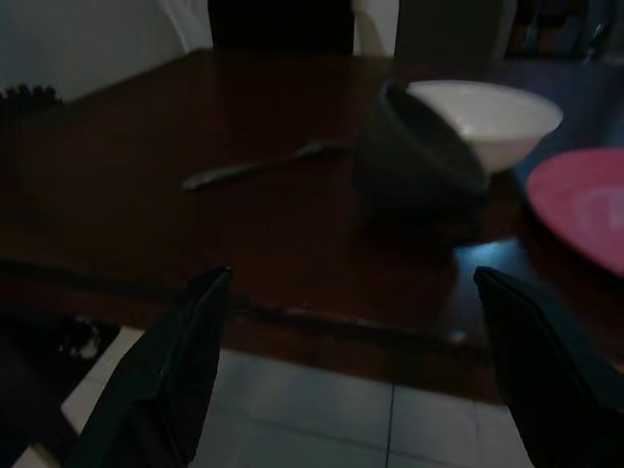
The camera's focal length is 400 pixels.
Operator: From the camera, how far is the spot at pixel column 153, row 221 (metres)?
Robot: 0.276
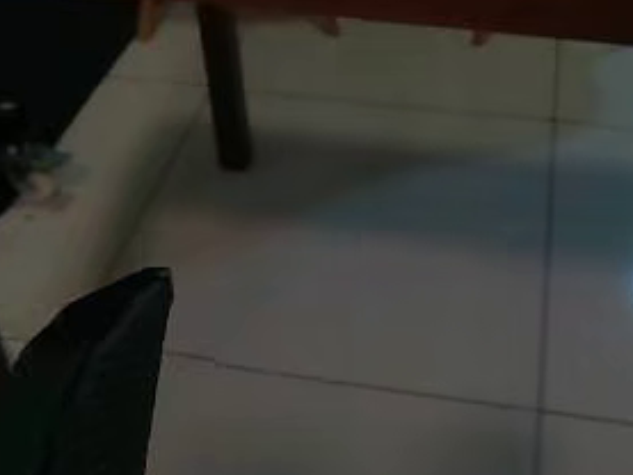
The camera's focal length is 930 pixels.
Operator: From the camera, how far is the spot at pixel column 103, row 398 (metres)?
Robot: 0.087
